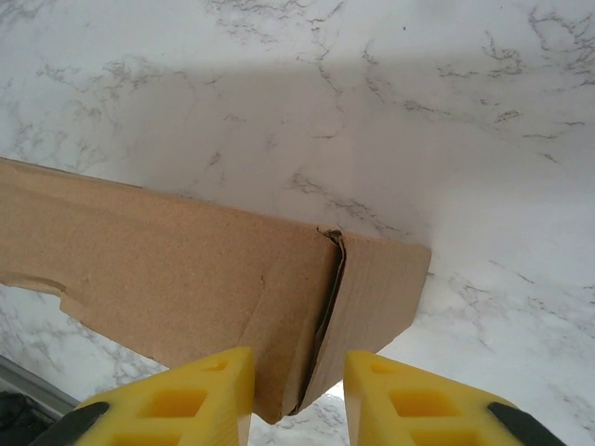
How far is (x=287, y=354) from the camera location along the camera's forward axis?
94 millimetres

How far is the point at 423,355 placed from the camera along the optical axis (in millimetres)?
233

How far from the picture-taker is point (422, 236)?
0.24m

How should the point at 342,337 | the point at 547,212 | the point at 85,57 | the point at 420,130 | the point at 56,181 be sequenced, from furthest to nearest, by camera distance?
the point at 85,57, the point at 420,130, the point at 547,212, the point at 56,181, the point at 342,337

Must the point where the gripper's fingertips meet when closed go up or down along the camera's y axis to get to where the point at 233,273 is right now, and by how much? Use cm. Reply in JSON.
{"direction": "up", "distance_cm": 2.2}

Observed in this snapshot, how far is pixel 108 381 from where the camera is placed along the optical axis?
0.38m

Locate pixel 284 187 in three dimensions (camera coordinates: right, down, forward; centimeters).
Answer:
(-1.0, -3.1, 28.8)

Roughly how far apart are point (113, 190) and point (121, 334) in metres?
0.05

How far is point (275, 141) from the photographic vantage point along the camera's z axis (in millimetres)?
294

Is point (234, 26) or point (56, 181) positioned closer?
point (56, 181)

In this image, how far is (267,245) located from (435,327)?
0.17 metres

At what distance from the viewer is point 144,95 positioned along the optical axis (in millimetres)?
371

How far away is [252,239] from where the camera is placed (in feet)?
0.34

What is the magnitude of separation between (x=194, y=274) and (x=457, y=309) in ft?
0.58

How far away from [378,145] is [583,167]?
0.384 ft

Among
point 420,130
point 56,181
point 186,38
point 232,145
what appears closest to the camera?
point 56,181

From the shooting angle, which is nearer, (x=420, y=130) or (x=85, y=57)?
(x=420, y=130)

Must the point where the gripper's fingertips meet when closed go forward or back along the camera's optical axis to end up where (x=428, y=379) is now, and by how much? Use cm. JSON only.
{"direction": "back", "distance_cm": 2.1}

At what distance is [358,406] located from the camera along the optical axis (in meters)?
0.07

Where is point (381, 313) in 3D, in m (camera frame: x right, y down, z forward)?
(0.034, 0.035, 0.147)

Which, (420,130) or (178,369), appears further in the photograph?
(420,130)

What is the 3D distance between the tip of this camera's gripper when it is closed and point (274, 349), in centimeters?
0.8

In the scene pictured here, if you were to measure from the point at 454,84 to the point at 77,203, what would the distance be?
0.733 ft

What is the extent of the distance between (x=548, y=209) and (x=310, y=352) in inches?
7.17

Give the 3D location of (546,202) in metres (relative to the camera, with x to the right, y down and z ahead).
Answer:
(0.142, -0.014, 0.207)

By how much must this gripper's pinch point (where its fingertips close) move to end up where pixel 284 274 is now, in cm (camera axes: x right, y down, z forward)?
(-0.4, -2.3, 0.4)

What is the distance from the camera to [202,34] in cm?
33.8
